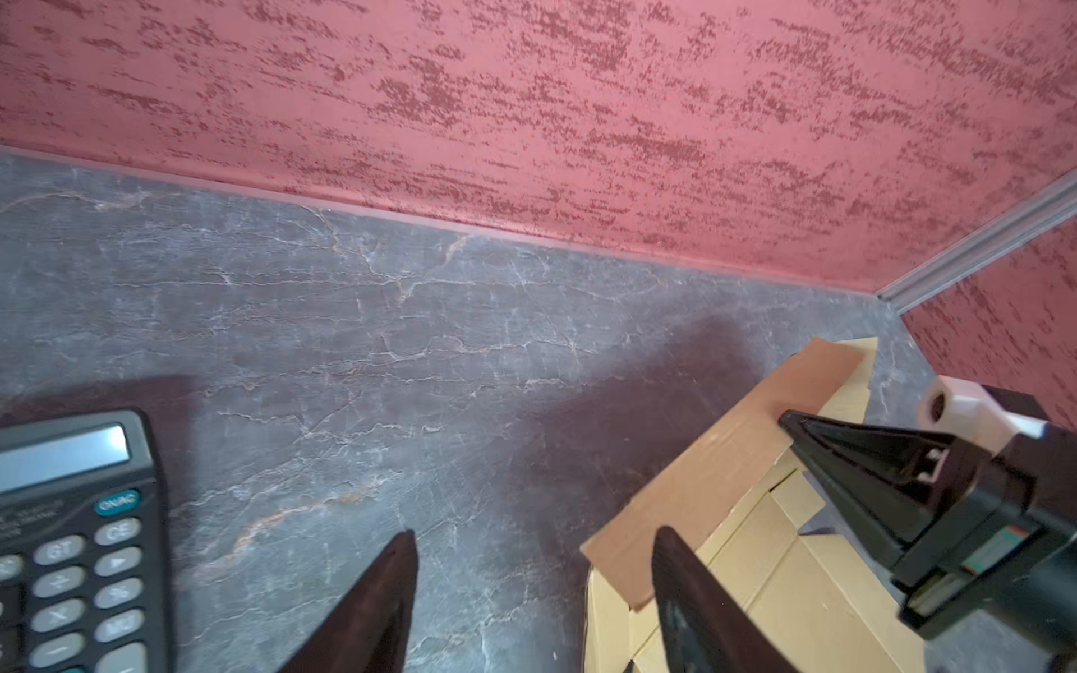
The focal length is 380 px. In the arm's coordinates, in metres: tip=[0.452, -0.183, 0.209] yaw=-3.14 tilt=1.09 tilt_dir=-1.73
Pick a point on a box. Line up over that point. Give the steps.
Box: pixel (735, 496)
Where the gripper would land: (444, 590)
Gap right in the image ~ 0.133 m
Gap up in the image ~ 0.035 m
Image right, in the arm's axes = (cos(yaw), sin(yaw)) = (cos(-3.14), sin(-3.14)) = (-1.000, -0.002)
Image up, in the arm's axes = (-sin(yaw), cos(yaw)) = (0.002, -1.000)
Move = gap right * image right + gap up * image up = 0.133 * (-1.000, -0.002) + 0.035 * (0.002, -1.000) = (-0.133, -0.035) m
New position = tip + move = (0.452, -0.183) + (-0.133, -0.035) = (0.319, -0.218) m
Distance to move = sqrt((-0.133)**2 + (-0.035)**2) = 0.138 m
Lined up to begin with (within 0.02 m)? 0.138 >= 0.02, so no
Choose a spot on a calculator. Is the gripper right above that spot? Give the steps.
Calculator: pixel (84, 543)
Where the gripper would land: (444, 590)
Gap right in the image ~ -0.188 m
Gap up in the image ~ 0.017 m
Image right, in the arm's axes = (cos(yaw), sin(yaw)) = (cos(-3.14), sin(-3.14)) = (-1.000, -0.002)
Image up, in the arm's axes = (-sin(yaw), cos(yaw)) = (0.002, -1.000)
Move = gap right * image right + gap up * image up = -0.188 * (-1.000, -0.002) + 0.017 * (0.002, -1.000) = (0.188, -0.017) m
New position = tip + move = (0.452, -0.183) + (0.188, -0.017) = (0.640, -0.200) m
Distance to move = sqrt(0.188**2 + (-0.017)**2) = 0.189 m
Lined up (within 0.02 m)? 0.189 >= 0.02, so no
